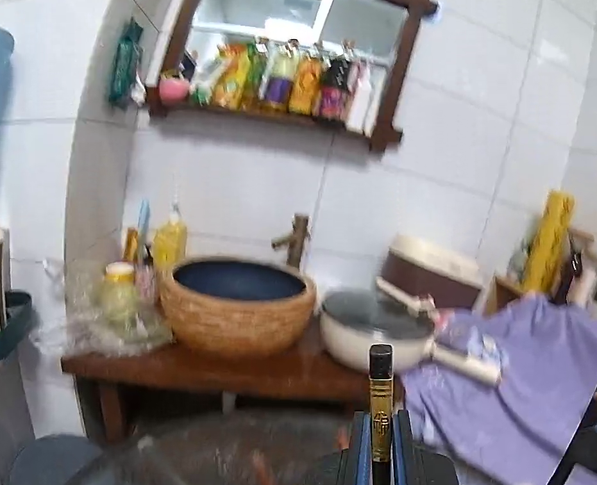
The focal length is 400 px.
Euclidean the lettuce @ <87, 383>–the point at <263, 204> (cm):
No lettuce in view.
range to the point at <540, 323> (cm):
99.3
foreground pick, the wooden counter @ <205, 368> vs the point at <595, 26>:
wooden counter @ <205, 368>
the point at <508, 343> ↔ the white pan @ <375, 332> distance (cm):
43.2
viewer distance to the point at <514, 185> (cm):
124.9
